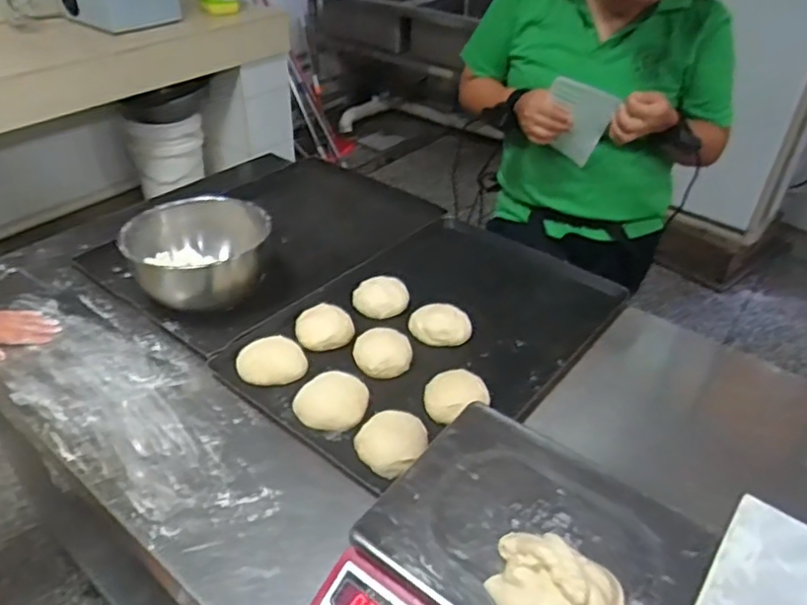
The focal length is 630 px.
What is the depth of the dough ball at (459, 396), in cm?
87.6
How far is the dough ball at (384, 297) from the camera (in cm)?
104.2
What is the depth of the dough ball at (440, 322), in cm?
99.6
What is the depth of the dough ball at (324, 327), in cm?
97.4
